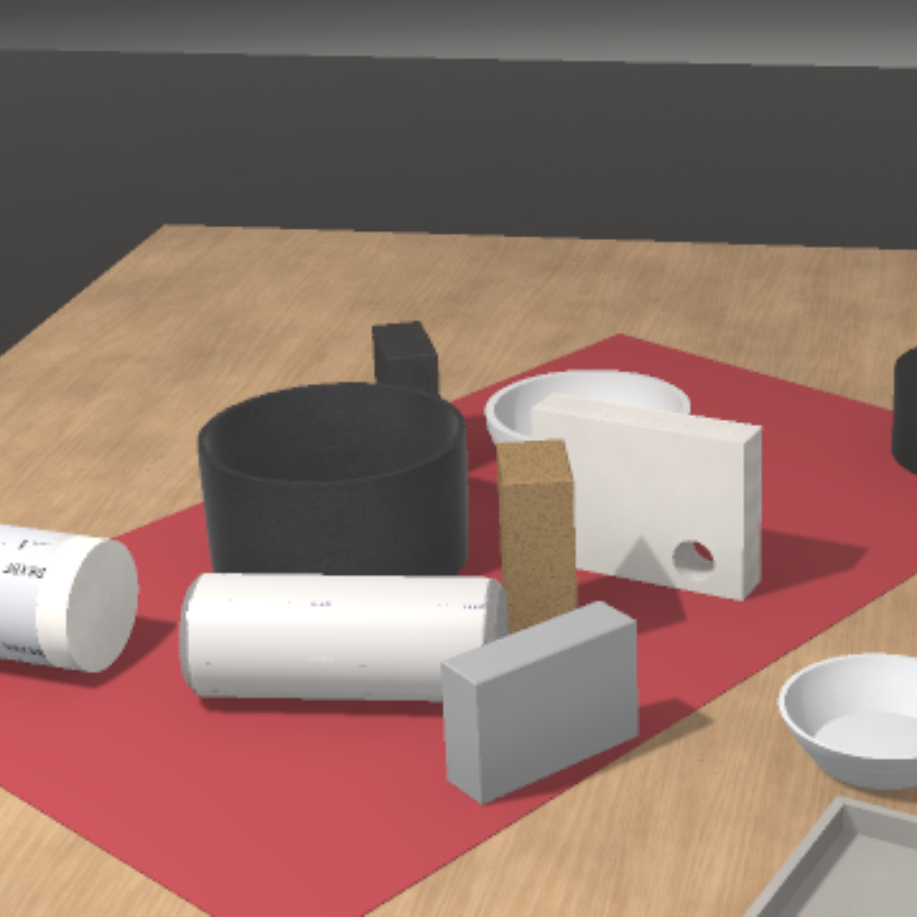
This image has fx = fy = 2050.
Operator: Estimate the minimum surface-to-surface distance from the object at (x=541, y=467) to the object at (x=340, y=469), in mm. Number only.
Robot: 38
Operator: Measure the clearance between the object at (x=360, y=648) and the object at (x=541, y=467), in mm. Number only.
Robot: 7
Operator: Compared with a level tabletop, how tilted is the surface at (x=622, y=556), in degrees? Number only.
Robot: 90
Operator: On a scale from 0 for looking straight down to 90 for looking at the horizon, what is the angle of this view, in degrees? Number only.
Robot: 67
